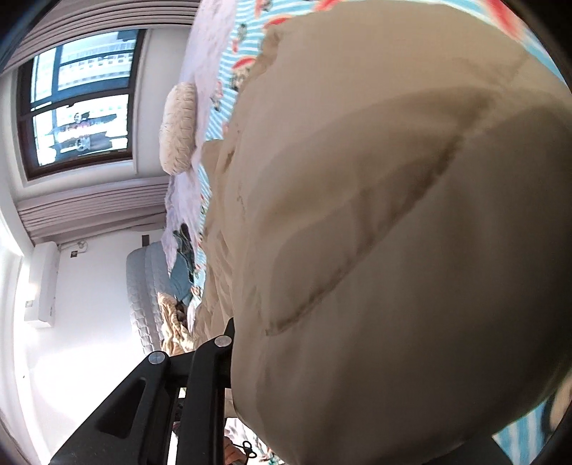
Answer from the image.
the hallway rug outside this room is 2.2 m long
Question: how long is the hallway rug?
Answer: the hallway rug is 2.2 m long.

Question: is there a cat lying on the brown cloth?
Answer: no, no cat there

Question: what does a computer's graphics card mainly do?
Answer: it works out the images that get shown on the screen.

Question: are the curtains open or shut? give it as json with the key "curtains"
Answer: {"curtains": "open"}

Question: Which has more distance from the camera: point <139, 127> or point <184, 243>? Answer in a sentence.
Answer: Comparing how far point <184, 243> and point <139, 127> are from the camera, the farther is point <139, 127>.

Question: Looking at this photo, what's the depth of the padded headboard located at <142, 297>? Answer in a sentence.
Answer: The padded headboard located at <142, 297> sits 1406 mm from the camera.

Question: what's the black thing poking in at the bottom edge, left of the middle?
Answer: part of the gripper

